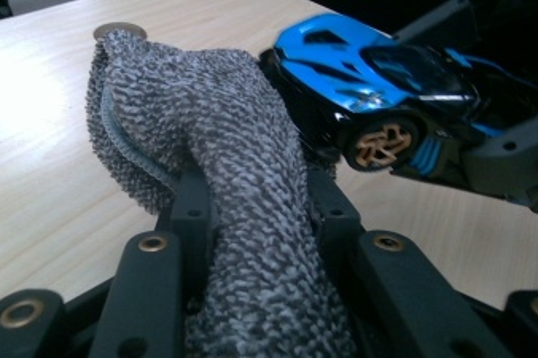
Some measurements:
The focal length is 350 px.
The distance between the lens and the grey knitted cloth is 8.7 cm.
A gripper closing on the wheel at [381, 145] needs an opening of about 2.2 cm.
